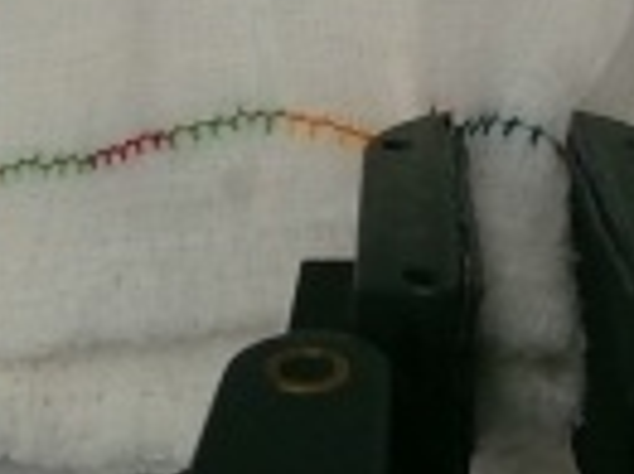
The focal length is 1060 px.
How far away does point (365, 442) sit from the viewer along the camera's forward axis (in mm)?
64

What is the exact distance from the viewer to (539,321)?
8.7 cm

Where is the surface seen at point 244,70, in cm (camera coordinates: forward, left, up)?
(11.8, 0.8, 1.9)

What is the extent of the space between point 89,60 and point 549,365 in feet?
0.252

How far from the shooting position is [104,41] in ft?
0.452

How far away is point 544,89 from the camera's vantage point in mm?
93

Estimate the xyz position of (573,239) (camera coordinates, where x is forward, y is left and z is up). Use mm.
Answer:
(89, -22, 0)

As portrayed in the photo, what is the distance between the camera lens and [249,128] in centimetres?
11.3

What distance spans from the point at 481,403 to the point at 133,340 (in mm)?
38

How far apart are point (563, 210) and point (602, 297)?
0.011 m

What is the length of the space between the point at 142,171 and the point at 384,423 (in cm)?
6.2

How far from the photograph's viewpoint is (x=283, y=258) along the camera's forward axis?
0.104 m

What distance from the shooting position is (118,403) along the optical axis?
10.9 cm

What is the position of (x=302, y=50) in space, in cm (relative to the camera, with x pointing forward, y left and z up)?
(11.5, 0.1, 2.1)

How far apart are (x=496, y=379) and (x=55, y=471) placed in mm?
53

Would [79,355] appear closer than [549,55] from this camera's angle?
No

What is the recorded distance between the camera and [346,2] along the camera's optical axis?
118 mm

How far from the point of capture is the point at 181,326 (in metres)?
0.107

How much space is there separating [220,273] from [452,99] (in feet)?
0.095
